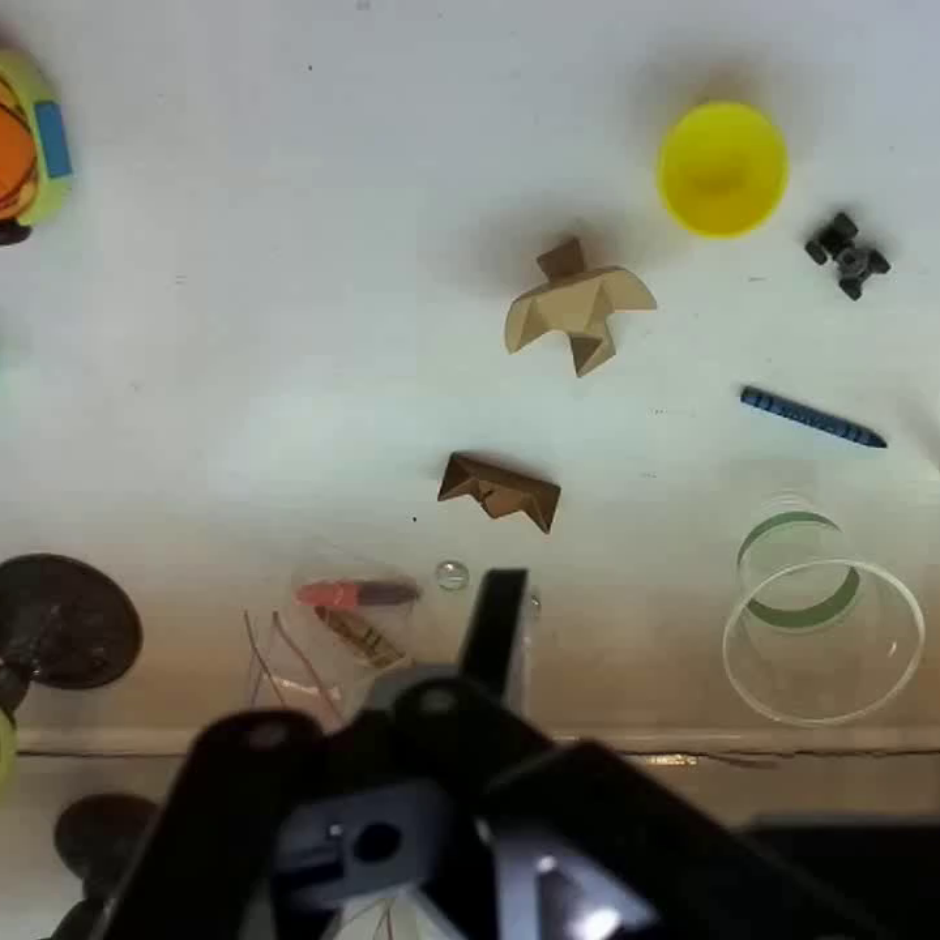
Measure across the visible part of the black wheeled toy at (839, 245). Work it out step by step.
True size ≈ 3.6 cm
Endpoints: (821, 226), (870, 278)
Apparent size = √((870 - 821)² + (278 - 226)²) = 71 px
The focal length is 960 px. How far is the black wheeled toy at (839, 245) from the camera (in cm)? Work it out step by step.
Depth = focal length × true size / apparent size = 960 × 3.6 / 71 = 48.7 cm
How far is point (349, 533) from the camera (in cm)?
54.8
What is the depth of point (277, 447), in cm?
52.6
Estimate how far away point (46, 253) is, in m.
0.481
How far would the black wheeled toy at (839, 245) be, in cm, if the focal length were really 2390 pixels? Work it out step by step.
Depth = focal length × true size / apparent size = 2390 × 3.6 / 71 = 121.2 cm
